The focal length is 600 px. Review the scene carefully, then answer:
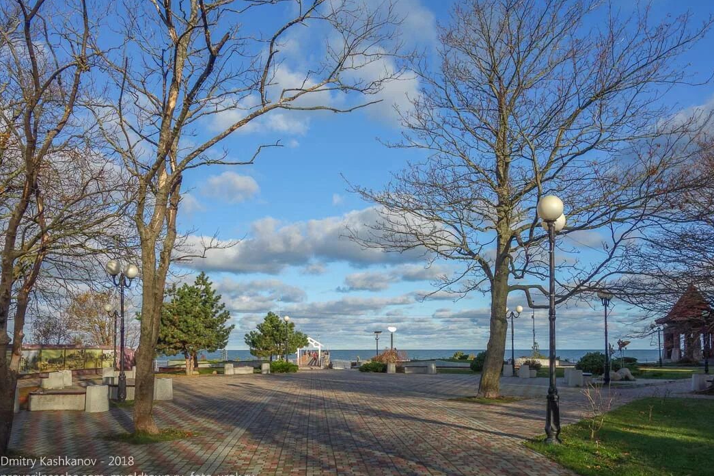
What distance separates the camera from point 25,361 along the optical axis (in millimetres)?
34208

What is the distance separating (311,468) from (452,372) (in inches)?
1248

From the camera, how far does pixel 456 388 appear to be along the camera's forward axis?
2483 centimetres

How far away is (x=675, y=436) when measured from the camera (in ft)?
39.0

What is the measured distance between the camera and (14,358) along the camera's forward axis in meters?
17.3

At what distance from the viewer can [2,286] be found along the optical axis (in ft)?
32.3

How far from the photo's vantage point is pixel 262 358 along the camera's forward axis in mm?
48666

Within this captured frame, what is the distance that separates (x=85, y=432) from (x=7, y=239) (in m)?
5.08

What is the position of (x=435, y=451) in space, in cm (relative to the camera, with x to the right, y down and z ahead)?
(135, 365, 1037)

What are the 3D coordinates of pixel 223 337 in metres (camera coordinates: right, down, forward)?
(-8.65, 6.45, 39.41)

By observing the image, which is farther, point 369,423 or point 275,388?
point 275,388

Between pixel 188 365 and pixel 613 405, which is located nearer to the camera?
pixel 613 405

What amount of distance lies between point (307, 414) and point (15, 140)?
9.37 metres

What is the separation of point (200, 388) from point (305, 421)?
12.2 meters

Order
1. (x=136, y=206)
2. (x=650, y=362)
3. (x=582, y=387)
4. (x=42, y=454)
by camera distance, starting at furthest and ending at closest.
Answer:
(x=650, y=362) > (x=582, y=387) > (x=136, y=206) > (x=42, y=454)

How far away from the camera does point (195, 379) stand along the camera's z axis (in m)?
32.4

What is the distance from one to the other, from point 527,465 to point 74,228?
922 cm

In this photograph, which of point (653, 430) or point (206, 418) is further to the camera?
point (206, 418)

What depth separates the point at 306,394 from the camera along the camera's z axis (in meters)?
22.4

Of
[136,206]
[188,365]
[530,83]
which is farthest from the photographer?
[188,365]

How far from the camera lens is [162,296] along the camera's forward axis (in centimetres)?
1261

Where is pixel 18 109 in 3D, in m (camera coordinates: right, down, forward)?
(-6.49, -2.47, 11.67)

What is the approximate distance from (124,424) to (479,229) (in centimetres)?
1136
